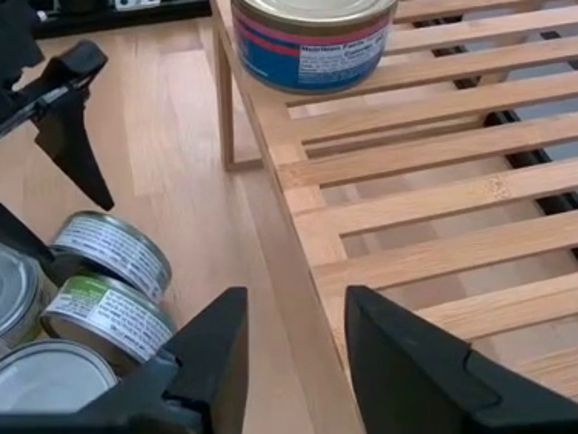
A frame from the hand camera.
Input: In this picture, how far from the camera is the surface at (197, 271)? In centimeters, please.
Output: It's about 38.7 centimeters away.
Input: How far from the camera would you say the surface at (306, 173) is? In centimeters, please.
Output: 23.0 centimeters, roughly.
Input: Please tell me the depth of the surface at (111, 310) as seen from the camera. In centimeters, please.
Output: Roughly 27.2 centimeters.
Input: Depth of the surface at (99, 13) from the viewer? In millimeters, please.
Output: The camera is 551 millimeters from the surface at (99, 13).
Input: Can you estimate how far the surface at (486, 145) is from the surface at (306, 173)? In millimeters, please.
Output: Around 90 millimeters.
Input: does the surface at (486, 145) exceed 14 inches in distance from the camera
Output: No
